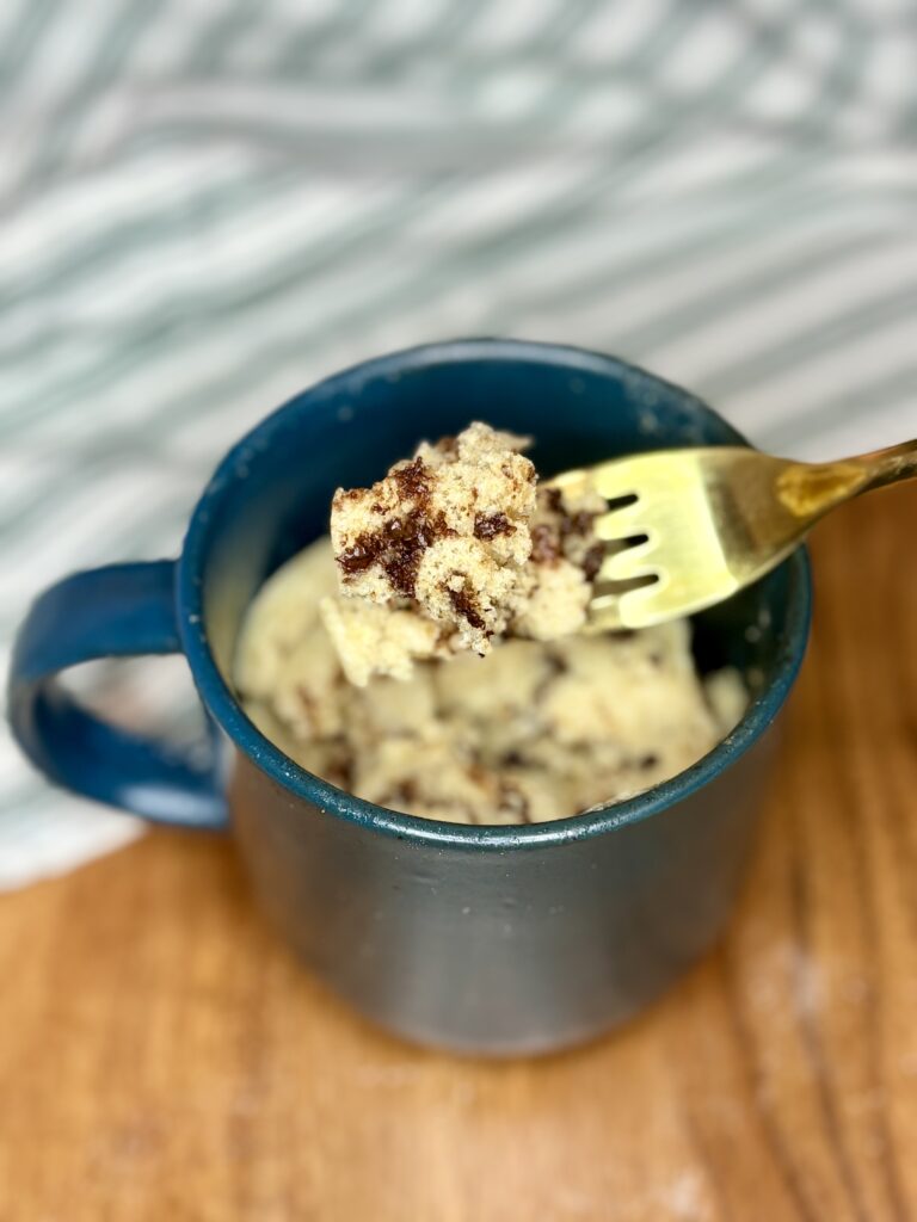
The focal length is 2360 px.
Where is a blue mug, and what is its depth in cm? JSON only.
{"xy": [364, 859], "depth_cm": 32.6}
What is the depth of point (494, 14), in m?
0.435
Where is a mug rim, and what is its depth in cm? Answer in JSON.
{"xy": [416, 822], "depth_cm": 31.3}
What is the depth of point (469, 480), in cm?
32.2
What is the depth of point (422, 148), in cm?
44.8
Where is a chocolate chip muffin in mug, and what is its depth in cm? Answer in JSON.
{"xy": [469, 652], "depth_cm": 36.1}
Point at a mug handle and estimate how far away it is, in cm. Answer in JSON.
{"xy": [85, 735], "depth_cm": 37.9}
